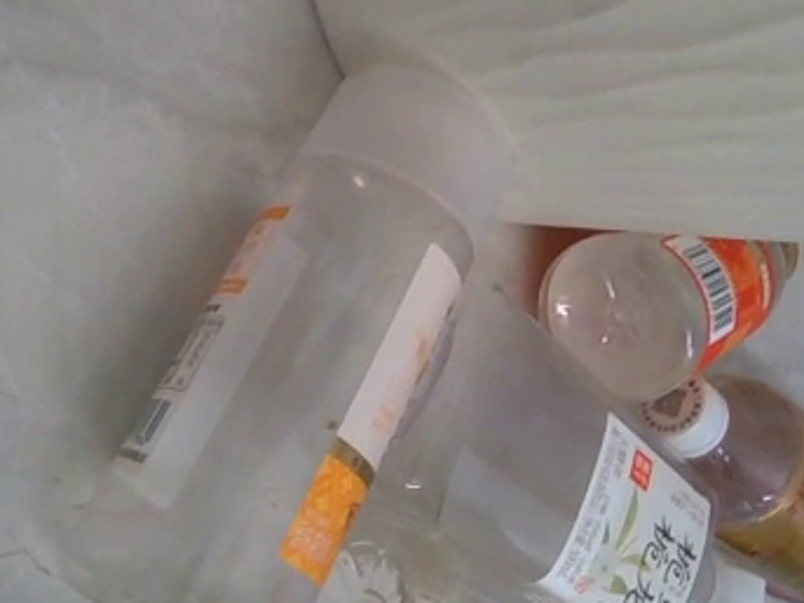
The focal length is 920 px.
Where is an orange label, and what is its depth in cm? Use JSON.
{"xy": [336, 493], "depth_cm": 20.9}
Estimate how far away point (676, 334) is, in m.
0.303
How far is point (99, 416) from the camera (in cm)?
23.3
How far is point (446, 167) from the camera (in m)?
0.243
